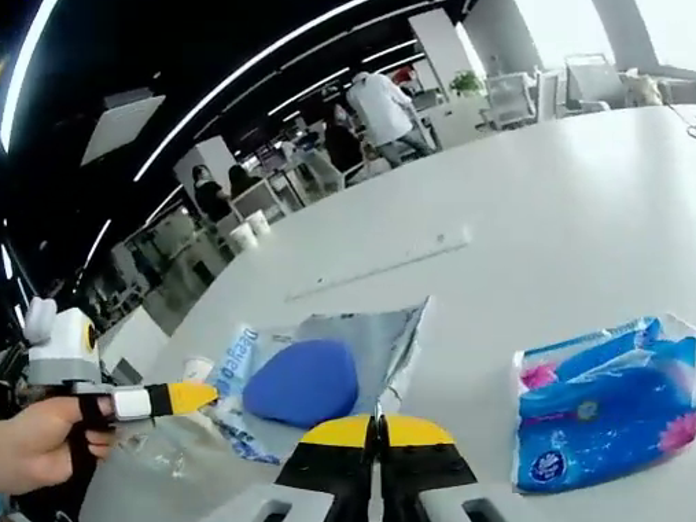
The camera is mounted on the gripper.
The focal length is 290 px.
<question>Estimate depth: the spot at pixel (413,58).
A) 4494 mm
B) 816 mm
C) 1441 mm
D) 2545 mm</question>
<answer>A</answer>
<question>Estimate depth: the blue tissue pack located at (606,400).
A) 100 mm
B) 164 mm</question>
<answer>A</answer>
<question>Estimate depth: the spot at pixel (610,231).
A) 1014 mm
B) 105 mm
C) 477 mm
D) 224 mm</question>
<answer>D</answer>
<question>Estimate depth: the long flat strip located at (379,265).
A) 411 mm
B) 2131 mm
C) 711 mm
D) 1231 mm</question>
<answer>A</answer>
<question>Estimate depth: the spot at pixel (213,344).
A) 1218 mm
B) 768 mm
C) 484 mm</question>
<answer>C</answer>
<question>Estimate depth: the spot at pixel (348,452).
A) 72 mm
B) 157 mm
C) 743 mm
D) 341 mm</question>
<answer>A</answer>
